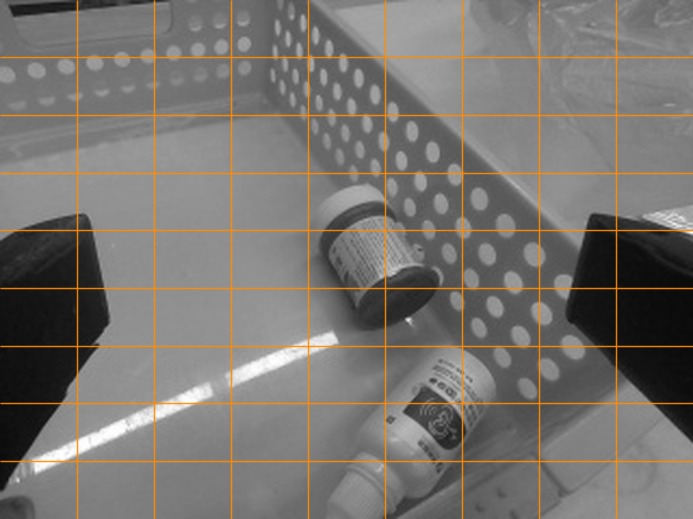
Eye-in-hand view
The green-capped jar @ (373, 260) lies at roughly 196 mm from the camera.
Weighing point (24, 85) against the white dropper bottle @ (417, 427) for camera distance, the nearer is the white dropper bottle @ (417, 427).
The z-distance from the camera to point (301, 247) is 240 mm.
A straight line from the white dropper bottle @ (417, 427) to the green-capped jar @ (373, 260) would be 68 mm long.
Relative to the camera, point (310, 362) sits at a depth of 200 mm.
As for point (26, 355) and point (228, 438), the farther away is point (228, 438).
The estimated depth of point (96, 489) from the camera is 155 mm.
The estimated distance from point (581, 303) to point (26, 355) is 84 mm.
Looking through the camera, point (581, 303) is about 80 mm away.
